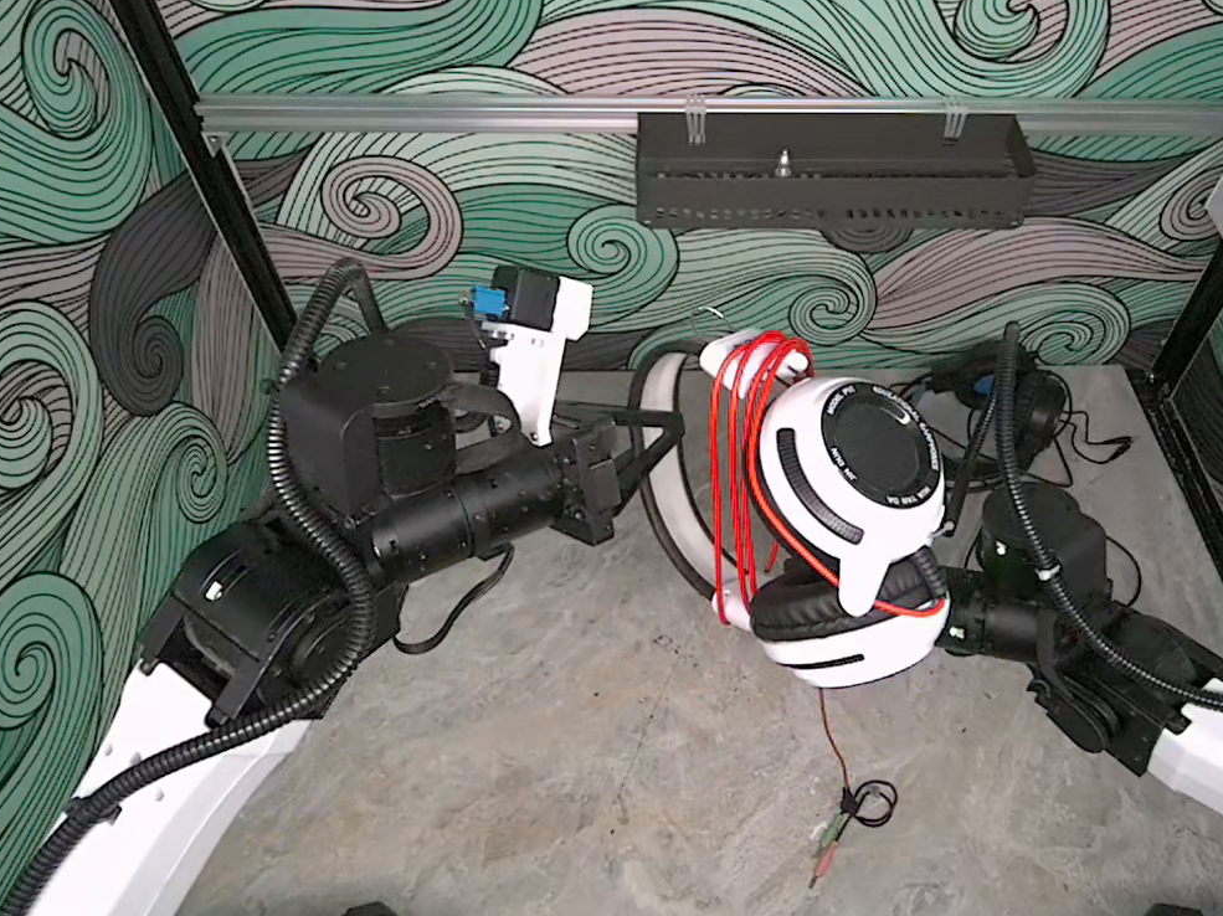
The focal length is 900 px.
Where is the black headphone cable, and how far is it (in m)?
(1125, 443), 1.176 m
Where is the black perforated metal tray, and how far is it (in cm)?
(884, 171), 98.9 cm
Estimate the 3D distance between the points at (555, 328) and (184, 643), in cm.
22.8
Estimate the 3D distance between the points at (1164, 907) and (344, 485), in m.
0.682
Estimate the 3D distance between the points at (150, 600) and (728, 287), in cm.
75.5
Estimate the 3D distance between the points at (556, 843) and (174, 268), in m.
0.729
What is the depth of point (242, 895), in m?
0.814
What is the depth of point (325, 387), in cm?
38.5
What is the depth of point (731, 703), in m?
0.939
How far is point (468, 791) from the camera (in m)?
0.875
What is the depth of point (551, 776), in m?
0.887
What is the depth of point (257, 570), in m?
0.391
